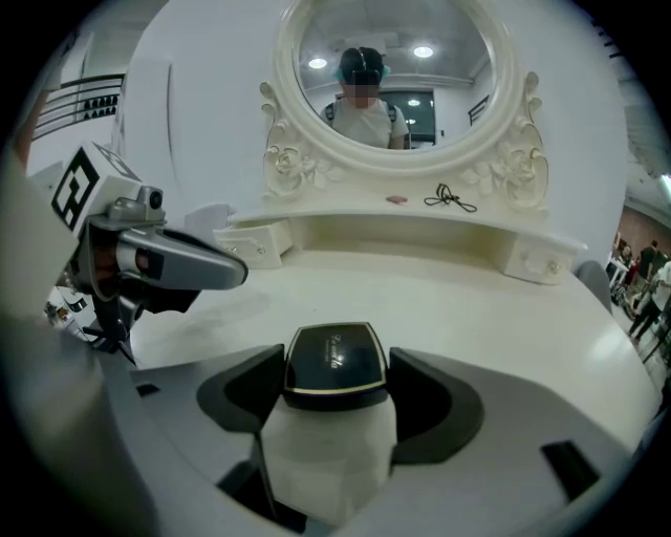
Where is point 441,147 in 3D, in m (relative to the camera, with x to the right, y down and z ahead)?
(0.189, -0.222, 0.214)

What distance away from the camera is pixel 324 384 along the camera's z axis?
8.4cm

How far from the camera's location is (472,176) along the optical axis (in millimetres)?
220

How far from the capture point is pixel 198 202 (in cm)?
56.6

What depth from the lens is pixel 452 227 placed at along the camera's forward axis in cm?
27.0

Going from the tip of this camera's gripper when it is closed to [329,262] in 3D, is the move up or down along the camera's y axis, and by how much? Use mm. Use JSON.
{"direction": "up", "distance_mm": 65}

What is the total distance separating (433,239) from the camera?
0.30 meters

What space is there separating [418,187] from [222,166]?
0.63 metres

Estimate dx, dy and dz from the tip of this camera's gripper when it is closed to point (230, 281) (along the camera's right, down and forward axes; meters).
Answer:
(-0.082, -0.043, 0.009)

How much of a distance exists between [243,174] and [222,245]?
1.051 feet

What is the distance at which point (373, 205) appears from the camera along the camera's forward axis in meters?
0.24

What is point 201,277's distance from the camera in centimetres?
9.8

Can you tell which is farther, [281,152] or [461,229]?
[281,152]

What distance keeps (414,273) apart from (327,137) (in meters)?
0.31

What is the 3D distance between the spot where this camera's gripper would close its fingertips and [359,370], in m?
0.03

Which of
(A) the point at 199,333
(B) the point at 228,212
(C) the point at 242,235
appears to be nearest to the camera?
(A) the point at 199,333

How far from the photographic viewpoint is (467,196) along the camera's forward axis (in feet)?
0.79

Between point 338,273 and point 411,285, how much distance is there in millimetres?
107

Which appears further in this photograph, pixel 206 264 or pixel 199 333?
pixel 199 333

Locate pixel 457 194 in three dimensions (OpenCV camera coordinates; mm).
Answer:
(231, -145, 246)

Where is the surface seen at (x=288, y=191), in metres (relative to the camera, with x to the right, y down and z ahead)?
(-0.124, -0.197, 0.365)

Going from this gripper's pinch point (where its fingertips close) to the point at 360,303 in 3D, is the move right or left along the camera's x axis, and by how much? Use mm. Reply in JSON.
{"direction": "right", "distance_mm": 33}

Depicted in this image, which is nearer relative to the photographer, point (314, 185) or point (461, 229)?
point (461, 229)

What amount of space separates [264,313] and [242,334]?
0.04 m

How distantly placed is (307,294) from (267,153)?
367mm

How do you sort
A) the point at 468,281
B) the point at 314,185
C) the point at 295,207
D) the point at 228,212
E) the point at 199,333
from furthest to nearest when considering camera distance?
1. the point at 228,212
2. the point at 314,185
3. the point at 295,207
4. the point at 468,281
5. the point at 199,333

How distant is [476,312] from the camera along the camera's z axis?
0.473ft
